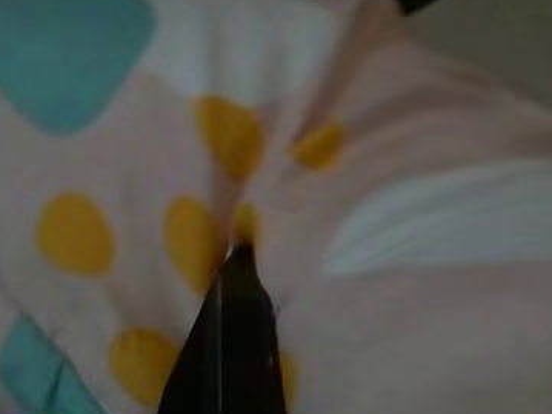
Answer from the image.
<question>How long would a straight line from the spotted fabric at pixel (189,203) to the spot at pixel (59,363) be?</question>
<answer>0.036 metres</answer>
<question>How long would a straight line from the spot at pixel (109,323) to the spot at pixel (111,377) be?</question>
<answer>0.009 metres</answer>
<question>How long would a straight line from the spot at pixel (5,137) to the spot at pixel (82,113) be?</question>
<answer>0.015 metres</answer>
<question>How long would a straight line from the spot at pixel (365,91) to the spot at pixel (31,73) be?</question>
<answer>0.065 metres</answer>
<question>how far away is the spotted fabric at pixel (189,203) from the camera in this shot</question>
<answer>0.109 metres</answer>
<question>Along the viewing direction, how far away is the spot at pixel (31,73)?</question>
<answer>0.116 metres</answer>
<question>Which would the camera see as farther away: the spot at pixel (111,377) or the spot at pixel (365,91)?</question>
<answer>the spot at pixel (365,91)</answer>
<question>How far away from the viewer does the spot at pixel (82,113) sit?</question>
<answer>0.112 metres</answer>
